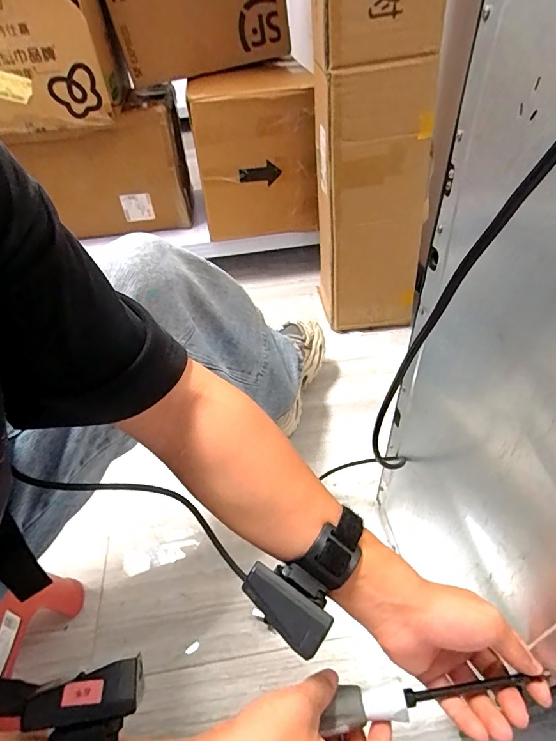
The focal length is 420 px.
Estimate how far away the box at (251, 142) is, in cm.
106.7
